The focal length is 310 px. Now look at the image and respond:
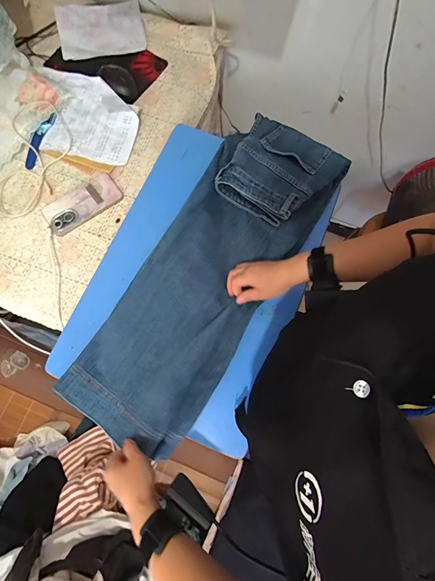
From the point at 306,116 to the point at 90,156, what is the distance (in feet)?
2.16

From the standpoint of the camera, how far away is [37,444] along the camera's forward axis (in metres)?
0.81

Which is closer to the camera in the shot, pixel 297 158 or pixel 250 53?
pixel 297 158

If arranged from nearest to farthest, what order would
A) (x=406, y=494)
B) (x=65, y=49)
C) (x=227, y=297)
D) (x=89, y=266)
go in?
(x=406, y=494) < (x=227, y=297) < (x=89, y=266) < (x=65, y=49)

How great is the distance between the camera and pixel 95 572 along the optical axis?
59.5 cm

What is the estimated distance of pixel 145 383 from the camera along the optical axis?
0.54 metres

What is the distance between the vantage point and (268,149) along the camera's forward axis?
2.106 ft

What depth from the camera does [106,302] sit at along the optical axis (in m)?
0.60

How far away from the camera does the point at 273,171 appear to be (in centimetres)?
61.7

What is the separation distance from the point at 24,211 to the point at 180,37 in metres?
0.58

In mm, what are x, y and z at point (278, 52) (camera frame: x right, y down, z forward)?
(164, -636, 825)

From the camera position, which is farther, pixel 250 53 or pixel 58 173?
pixel 250 53

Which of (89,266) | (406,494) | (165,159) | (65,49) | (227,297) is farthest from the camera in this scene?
(65,49)

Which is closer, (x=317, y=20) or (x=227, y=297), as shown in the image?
(x=227, y=297)

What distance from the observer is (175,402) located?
0.51 meters

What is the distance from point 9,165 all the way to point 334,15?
80.6 centimetres

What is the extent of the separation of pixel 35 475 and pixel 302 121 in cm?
122.4

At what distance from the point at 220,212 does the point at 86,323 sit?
1.128 ft

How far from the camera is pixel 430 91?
0.81 m

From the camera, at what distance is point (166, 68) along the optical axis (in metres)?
0.79

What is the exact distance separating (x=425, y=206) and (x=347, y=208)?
676 millimetres

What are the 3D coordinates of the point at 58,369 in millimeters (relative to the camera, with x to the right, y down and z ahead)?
(-290, 144, 563)

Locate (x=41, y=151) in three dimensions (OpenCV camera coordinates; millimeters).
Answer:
(-404, -319, 707)
